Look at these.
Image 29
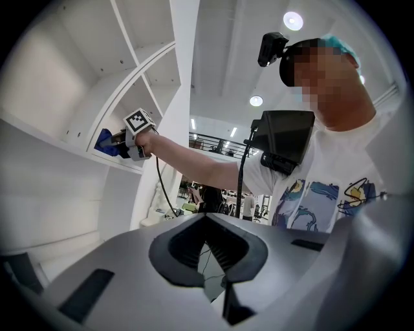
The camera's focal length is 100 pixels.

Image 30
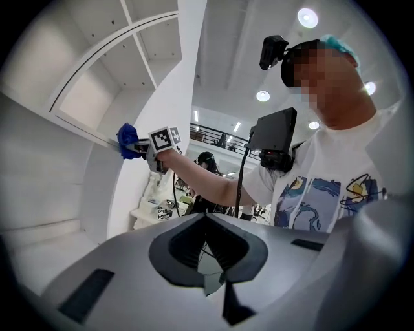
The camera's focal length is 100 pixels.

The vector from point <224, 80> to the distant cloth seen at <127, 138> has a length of 16.3 ft.
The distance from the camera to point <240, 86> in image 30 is 11.3 ft.
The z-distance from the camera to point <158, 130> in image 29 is 1.5 ft.
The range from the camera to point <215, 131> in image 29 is 18.0 ft.
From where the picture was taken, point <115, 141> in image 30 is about 0.9 ft away.
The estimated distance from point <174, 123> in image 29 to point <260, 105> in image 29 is 13.7 ft.
